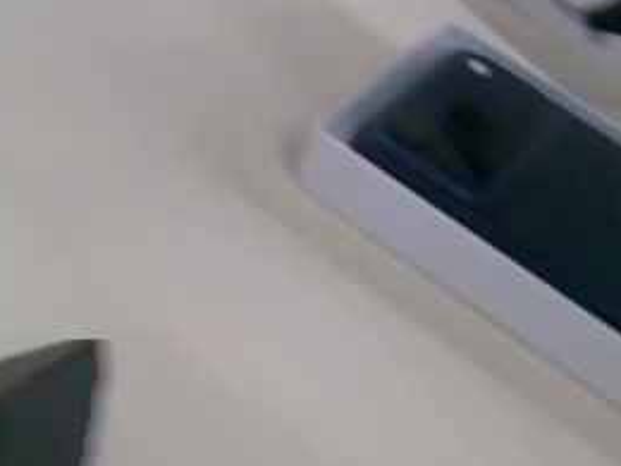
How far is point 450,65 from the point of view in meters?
0.299

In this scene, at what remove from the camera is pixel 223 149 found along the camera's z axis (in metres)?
0.264

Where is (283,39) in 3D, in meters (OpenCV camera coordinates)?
(-0.009, -0.062, 0.308)

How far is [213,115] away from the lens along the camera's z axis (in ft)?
0.895

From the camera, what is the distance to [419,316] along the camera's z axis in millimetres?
247

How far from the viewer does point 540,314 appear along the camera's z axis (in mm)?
249

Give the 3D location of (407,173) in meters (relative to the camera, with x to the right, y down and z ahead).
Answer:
(0.026, -0.016, 0.256)

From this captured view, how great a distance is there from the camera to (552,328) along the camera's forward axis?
0.815 ft

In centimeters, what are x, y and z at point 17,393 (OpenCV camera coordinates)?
(-2.4, 1.3, 7.8)

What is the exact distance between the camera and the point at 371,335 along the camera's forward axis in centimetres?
23.7

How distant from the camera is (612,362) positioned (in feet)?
0.800

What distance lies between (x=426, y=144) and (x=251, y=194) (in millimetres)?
52

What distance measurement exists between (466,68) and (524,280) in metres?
0.085

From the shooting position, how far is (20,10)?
27.5cm
